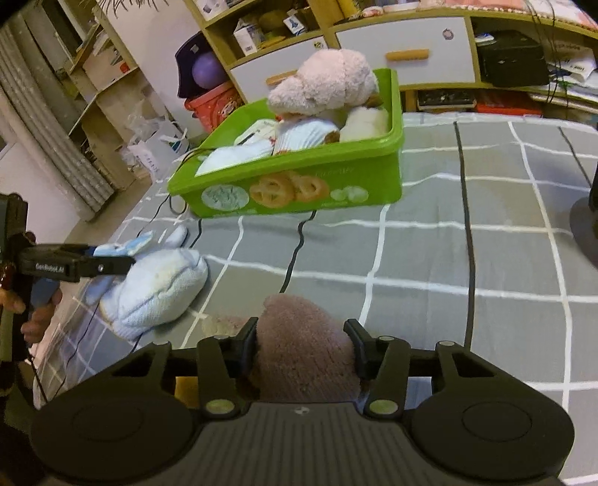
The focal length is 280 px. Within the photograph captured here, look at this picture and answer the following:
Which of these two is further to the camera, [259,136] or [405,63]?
[405,63]

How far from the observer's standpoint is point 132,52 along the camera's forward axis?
104.6 centimetres

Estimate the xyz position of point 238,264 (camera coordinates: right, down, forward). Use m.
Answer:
(-0.059, 0.005, 0.254)

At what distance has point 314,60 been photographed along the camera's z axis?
22.1cm

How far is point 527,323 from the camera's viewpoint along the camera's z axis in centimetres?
12.4

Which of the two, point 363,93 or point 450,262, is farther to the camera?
point 363,93

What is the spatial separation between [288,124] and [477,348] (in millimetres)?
262

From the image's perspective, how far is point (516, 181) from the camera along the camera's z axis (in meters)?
0.184

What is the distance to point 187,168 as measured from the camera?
0.311 m

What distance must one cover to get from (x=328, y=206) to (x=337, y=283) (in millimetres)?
82

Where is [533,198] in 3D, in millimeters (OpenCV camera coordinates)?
(193, -50, 168)

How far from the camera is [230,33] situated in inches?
28.68

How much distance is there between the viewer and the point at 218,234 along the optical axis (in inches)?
11.48

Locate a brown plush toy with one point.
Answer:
[303,344]

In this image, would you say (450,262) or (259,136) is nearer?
(450,262)

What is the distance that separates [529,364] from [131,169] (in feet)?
6.650

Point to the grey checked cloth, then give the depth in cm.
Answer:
(505, 262), 15.4 cm

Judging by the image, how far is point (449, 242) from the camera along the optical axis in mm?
183

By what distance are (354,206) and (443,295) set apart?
4.51 inches
